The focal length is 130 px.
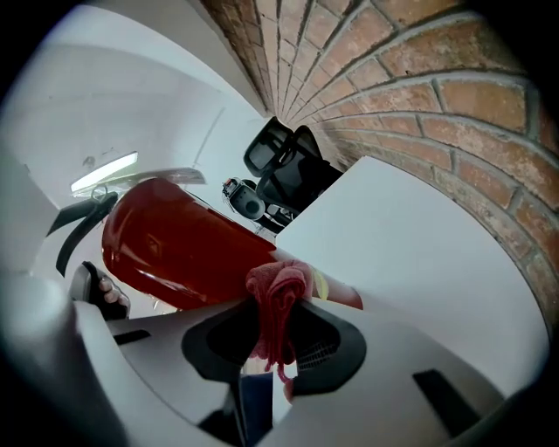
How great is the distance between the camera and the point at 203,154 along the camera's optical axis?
7.170 ft

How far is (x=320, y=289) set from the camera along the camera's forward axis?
6.72 inches

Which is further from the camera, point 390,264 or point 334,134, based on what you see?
point 334,134

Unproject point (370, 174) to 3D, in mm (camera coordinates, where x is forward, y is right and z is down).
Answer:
(389, 336, -198)

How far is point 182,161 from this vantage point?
7.273ft

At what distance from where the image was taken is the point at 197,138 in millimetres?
1982

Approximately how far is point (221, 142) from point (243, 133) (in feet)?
1.462

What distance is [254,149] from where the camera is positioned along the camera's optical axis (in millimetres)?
594

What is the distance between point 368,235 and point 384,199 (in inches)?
4.67

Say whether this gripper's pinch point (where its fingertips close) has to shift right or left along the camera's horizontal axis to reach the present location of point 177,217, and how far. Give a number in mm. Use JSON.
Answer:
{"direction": "left", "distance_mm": 80}

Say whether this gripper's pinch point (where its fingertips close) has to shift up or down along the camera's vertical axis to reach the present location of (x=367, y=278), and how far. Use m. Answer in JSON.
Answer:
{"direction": "down", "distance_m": 0.057}

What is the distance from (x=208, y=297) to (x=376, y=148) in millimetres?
574

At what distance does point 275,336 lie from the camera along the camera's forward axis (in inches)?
3.38

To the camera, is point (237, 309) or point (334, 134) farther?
point (334, 134)

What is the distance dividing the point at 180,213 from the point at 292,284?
114 millimetres

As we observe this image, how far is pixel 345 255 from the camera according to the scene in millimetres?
336

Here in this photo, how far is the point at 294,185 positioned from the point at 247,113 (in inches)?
81.62

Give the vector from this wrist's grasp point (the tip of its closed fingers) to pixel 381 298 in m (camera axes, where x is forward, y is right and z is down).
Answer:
(0.101, 0.219, 0.084)

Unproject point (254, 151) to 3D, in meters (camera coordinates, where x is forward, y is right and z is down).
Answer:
(0.601, -0.106, -0.394)

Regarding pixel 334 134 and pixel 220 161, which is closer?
pixel 334 134

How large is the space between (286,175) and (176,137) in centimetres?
272.7

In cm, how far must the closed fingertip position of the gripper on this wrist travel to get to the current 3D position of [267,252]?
4.8

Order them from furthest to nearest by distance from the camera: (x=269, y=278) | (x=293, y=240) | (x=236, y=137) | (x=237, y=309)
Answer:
(x=236, y=137)
(x=293, y=240)
(x=269, y=278)
(x=237, y=309)

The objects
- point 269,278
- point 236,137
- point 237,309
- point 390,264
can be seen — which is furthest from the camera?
point 236,137

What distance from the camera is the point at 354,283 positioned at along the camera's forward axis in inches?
10.83

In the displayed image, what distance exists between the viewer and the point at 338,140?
61.1cm

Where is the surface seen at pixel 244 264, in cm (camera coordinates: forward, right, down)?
(13.1, -3.1, 3.5)
